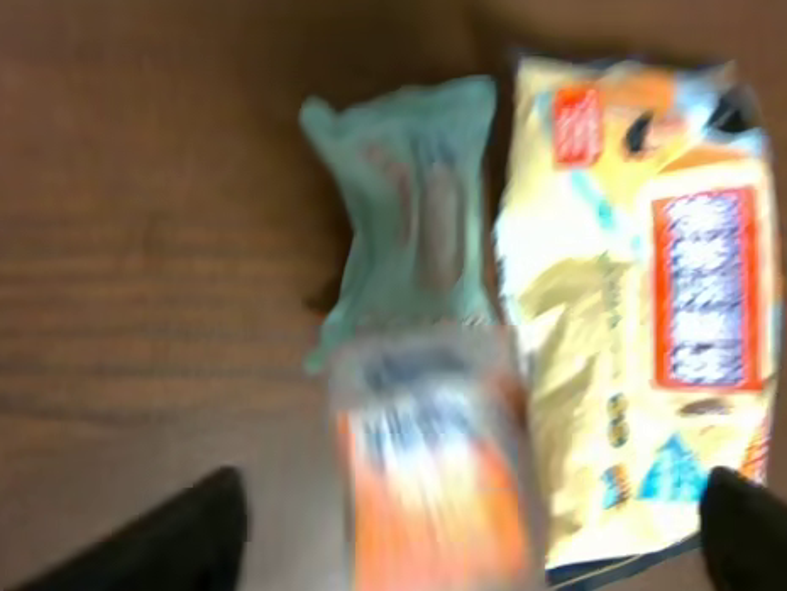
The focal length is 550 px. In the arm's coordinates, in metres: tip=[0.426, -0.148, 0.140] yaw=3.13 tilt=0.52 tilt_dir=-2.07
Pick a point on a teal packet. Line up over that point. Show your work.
Teal packet: pixel (401, 144)
Where the gripper would land: (377, 382)
Error right in the image ≈ 0.004 m
Error up in the image ≈ 0.092 m
Image right, in the arm's axes = (cos(yaw), sin(yaw)) = (cos(3.13), sin(3.13)) = (-1.000, 0.012)
Image up, in the arm's axes = (-sin(yaw), cos(yaw)) = (-0.012, -1.000)
Move = error right × image right + error up × image up = 0.004 × (-1.000, 0.012) + 0.092 × (-0.012, -1.000) = (-0.005, -0.092) m
New position = tip + move = (0.426, -0.148) + (-0.005, -0.092) = (0.421, -0.240) m
Length of the move = √((-0.005)² + (-0.092)²) = 0.092 m
Lined up already (within 0.02 m)? 0.092 ≥ 0.02, so no
